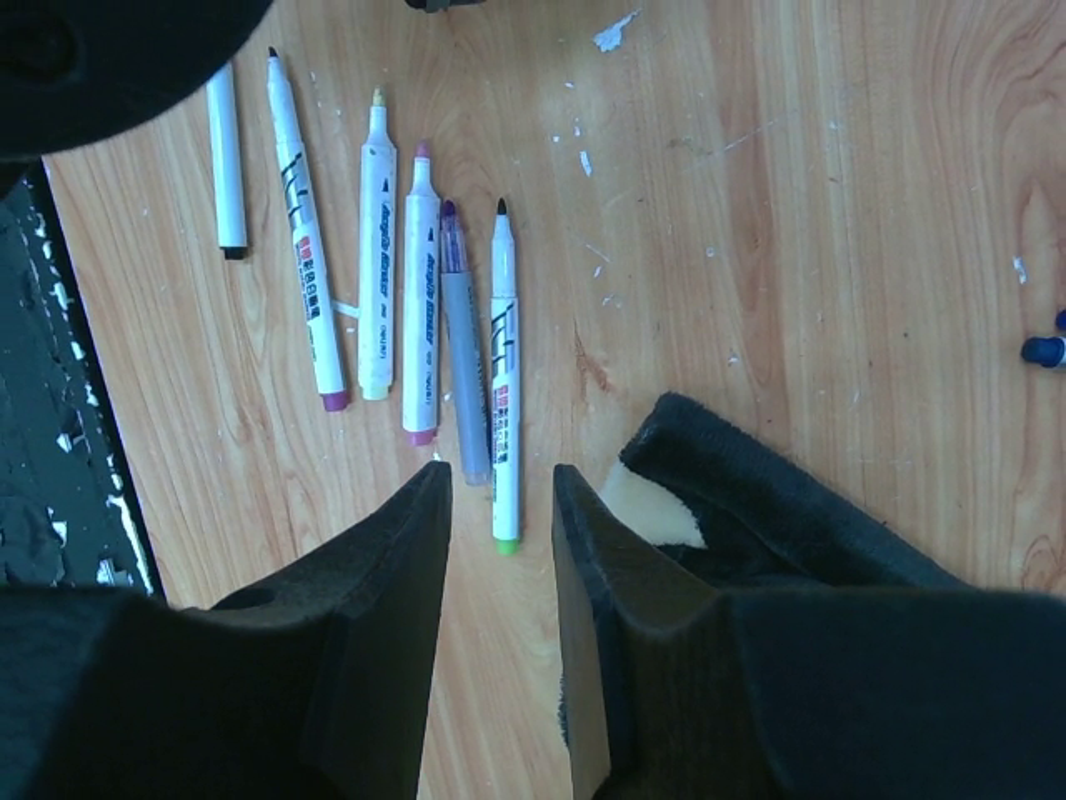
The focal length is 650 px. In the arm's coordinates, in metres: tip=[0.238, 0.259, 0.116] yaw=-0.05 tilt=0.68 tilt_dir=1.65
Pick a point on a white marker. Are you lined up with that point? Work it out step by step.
White marker: at (423, 204)
Spot straight below the gripper: (538, 396)
Offset right in the picture ≈ -0.041 m
Offset up in the picture ≈ 0.070 m
Picture right, in the arm's axes = (cos(yaw), sin(yaw)) = (cos(-0.05), sin(-0.05)) = (0.999, -0.050)
Picture up, in the arm's axes = (-sin(yaw), cos(yaw)) = (0.050, 0.999)
Move = offset right × picture right + offset up × picture up = -0.041 × (0.999, -0.050) + 0.070 × (0.050, 0.999) = (-0.037, 0.072) m
Goal = tip + move = (0.238, 0.259) + (-0.037, 0.072) = (0.201, 0.331) m
Length of the move = √((-0.037)² + 0.072²) = 0.081 m
Lined up (within 0.02 m)? 0.081 ≥ 0.02, so no
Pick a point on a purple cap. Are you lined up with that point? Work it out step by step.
Purple cap: at (335, 400)
Spot straight below the gripper: (538, 396)
Offset right in the picture ≈ -0.077 m
Offset up in the picture ≈ -0.003 m
Picture right, in the arm's axes = (cos(yaw), sin(yaw)) = (cos(-0.05), sin(-0.05)) = (0.999, -0.050)
Picture up, in the arm's axes = (-sin(yaw), cos(yaw)) = (0.050, 0.999)
Move = offset right × picture right + offset up × picture up = -0.077 × (0.999, -0.050) + (-0.003) × (0.050, 0.999) = (-0.077, 0.001) m
Goal = tip + move = (0.238, 0.259) + (-0.077, 0.001) = (0.161, 0.260) m
Length of the move = √((-0.077)² + 0.001²) = 0.077 m
Lined up (within 0.02 m)? 0.077 ≥ 0.02, so no
